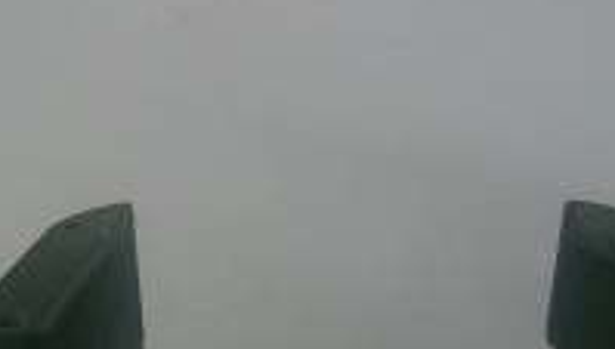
Range to the spot at column 604, row 257 in inches?
About 3.4 inches.
Next: the spot at column 384, row 279 or the spot at column 520, row 29, which is closer to the camera?
The spot at column 384, row 279.
What's the depth of the spot at column 91, row 103 in this frame in inches?
About 7.6 inches.
Give me the depth of the spot at column 533, row 285. I need it in inches.
About 5.8 inches.
In the actual world, the spot at column 533, row 285 is how far from the spot at column 91, row 103 in inches?
About 5.1 inches.
